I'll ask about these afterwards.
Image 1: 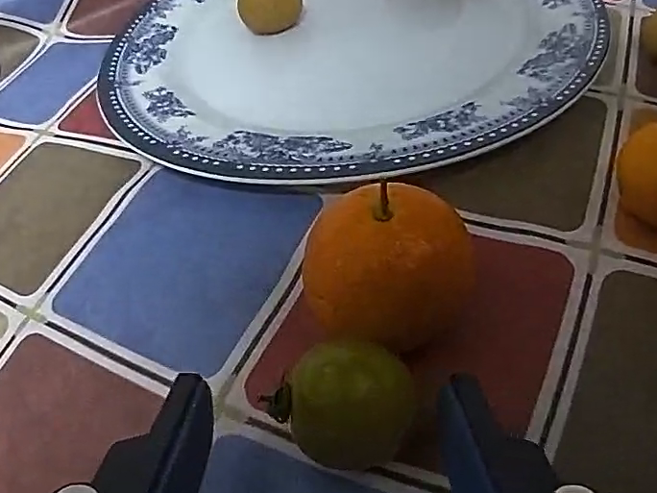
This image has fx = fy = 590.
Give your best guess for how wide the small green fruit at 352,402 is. 29 millimeters
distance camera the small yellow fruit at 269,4 245 millimeters
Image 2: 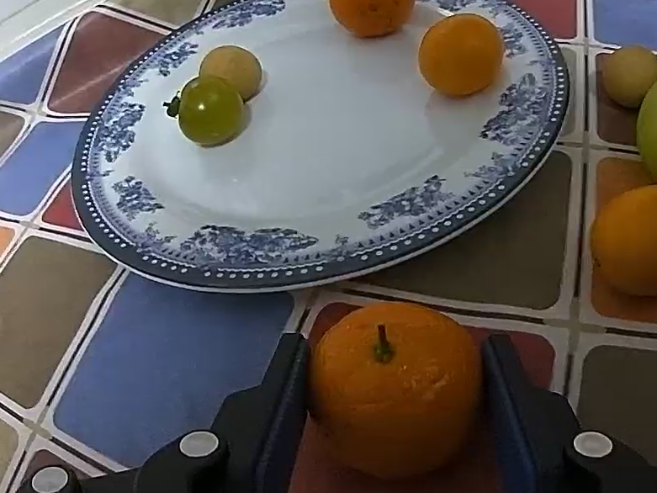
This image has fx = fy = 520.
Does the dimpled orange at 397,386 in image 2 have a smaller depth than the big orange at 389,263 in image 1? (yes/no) yes
